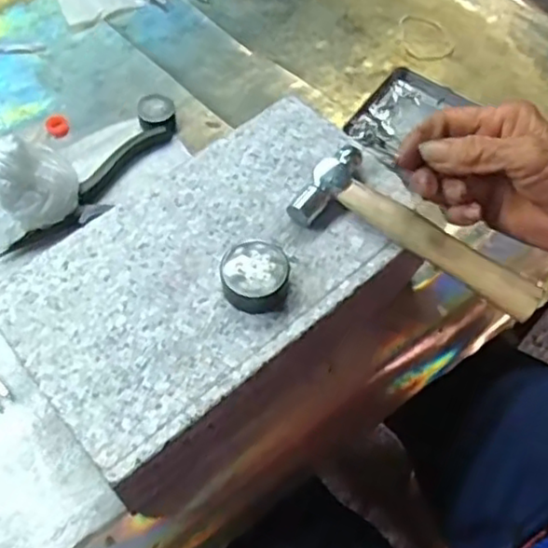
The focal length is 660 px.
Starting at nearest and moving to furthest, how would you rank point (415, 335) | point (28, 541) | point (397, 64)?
point (28, 541) → point (415, 335) → point (397, 64)

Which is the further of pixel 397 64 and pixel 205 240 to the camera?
pixel 397 64

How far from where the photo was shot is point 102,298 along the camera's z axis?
0.383m

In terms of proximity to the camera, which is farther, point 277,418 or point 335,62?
point 335,62

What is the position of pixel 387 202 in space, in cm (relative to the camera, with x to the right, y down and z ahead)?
(6.9, -4.3, 39.8)

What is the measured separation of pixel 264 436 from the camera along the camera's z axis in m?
0.439

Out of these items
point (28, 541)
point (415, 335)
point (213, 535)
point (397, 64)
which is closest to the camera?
point (28, 541)

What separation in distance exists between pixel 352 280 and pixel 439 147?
90mm

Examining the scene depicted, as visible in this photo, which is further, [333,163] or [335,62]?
[335,62]

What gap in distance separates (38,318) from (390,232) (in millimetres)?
209

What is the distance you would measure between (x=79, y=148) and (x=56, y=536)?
11.77 inches

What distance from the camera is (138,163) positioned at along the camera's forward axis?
1.741ft

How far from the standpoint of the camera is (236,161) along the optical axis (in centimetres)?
43.3

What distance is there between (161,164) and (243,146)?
4.47 inches

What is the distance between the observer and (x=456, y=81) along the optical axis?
562 millimetres

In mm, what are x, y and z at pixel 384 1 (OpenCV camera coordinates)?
(106, -262, 628)

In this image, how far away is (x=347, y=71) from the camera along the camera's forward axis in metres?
0.584

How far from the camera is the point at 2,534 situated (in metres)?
0.393

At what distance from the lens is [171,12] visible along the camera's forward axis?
630mm

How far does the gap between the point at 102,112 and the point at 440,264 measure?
0.329 m

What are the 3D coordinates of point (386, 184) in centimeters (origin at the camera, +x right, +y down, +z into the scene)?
(7.2, -5.8, 42.4)

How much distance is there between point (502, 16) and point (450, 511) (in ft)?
1.434

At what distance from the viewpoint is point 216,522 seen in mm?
426
